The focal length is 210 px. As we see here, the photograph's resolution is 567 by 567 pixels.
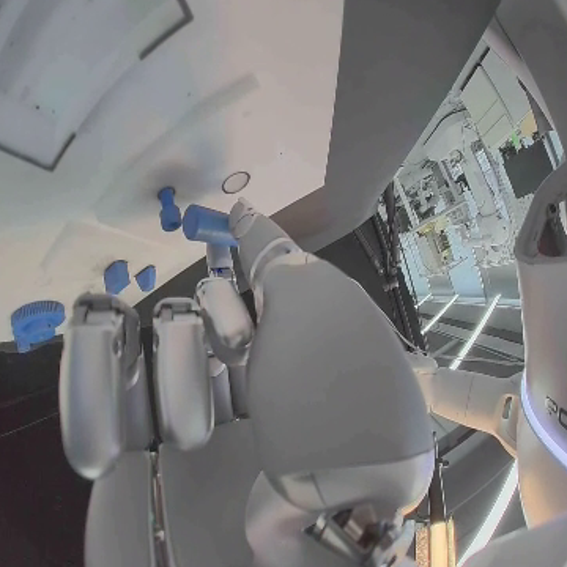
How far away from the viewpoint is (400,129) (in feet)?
0.64

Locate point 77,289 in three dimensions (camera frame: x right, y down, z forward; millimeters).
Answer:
(-183, 3, 133)

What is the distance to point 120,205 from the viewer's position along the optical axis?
0.329 ft

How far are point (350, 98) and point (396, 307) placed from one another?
0.63m

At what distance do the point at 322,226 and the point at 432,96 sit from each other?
27.0 centimetres

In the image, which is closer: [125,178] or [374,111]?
[125,178]

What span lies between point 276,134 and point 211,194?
5.7cm

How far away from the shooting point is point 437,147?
1902 mm

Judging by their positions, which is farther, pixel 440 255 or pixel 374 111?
pixel 440 255

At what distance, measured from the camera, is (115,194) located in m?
0.09

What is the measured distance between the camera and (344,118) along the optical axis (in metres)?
0.14

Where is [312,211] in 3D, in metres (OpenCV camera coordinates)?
(0.043, -0.084, 0.303)

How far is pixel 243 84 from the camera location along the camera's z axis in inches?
3.29

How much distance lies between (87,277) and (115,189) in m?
0.09

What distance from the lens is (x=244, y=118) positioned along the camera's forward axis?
10.3 cm

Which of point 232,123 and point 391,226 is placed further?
point 391,226

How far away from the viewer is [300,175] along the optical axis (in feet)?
0.63

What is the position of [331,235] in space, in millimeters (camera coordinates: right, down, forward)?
(123, -98, 530)

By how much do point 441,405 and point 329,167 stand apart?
18.11 inches

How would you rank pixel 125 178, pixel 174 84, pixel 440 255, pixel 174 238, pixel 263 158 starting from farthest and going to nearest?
pixel 440 255 → pixel 174 238 → pixel 263 158 → pixel 125 178 → pixel 174 84

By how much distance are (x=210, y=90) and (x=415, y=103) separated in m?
0.19

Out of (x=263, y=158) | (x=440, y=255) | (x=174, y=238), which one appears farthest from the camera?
(x=440, y=255)

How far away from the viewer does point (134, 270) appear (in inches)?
6.66
